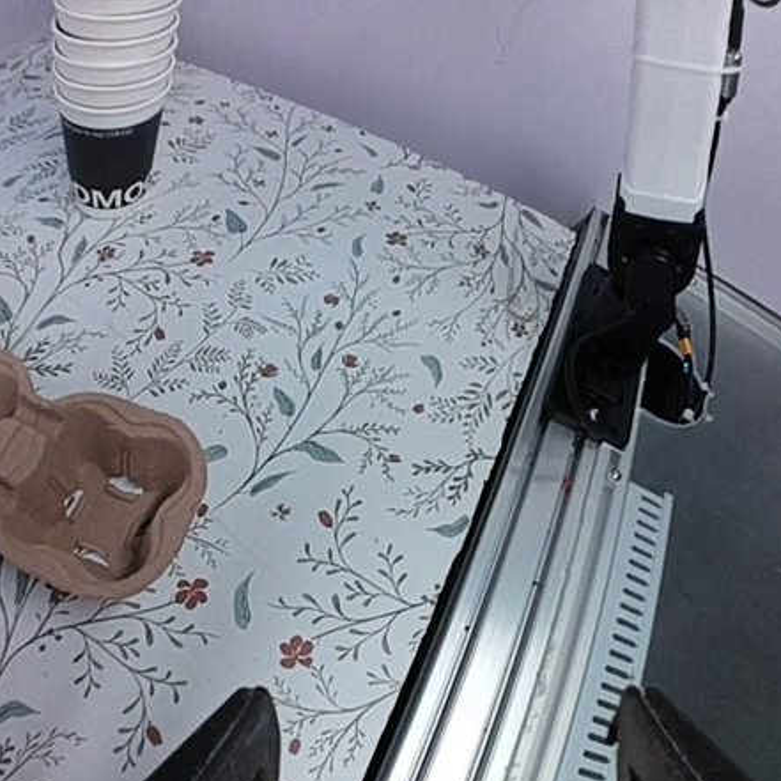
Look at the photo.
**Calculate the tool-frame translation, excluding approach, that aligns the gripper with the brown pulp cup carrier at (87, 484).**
20.2 cm to the left, then 7.5 cm down

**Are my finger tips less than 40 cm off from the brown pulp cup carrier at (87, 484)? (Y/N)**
Y

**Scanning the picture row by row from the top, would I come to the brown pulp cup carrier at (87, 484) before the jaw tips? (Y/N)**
Y

